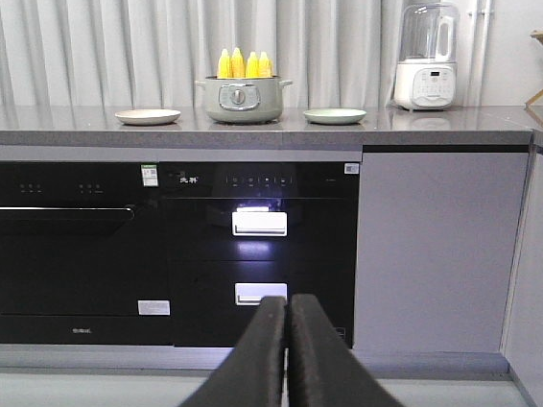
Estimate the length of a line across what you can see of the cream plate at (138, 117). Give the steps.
Physical size ≈ 17.9 cm
Edge pixels: (117, 117), (177, 117)
Size in the image = 177 − 117 = 60 px
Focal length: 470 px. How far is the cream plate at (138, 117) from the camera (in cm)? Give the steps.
Distance from the camera = focal length × physical size / size in the image = 470 × 17.9 / 60 = 140.2 cm
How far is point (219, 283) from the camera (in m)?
1.505
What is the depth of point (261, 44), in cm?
185.3
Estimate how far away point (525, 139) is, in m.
1.307
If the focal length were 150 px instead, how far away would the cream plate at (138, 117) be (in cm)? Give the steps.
Distance from the camera = focal length × physical size / size in the image = 150 × 17.9 / 60 = 44.8 cm
